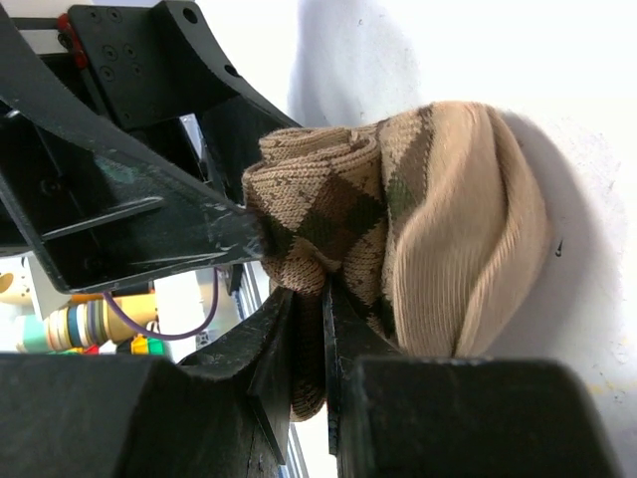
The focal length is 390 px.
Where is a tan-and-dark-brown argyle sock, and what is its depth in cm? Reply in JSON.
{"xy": [416, 204], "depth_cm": 10.2}
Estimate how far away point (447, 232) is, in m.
0.092
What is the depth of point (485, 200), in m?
0.090
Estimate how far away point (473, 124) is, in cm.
9.0
